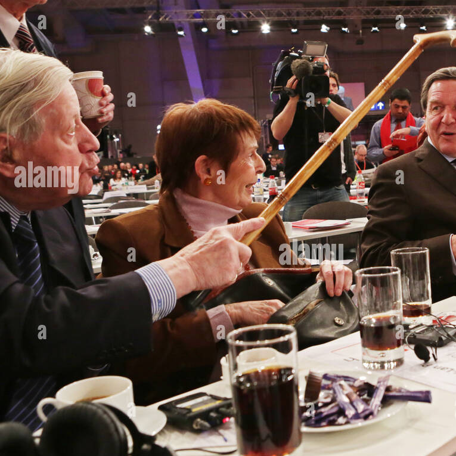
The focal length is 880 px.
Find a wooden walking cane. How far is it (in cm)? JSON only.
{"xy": [341, 134], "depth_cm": 161.2}
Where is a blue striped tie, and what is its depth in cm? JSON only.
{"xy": [37, 282], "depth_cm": 136.4}
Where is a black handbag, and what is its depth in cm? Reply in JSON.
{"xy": [296, 301], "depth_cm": 149.4}
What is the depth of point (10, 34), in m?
1.703
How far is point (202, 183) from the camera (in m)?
1.743
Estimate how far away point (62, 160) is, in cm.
131.4
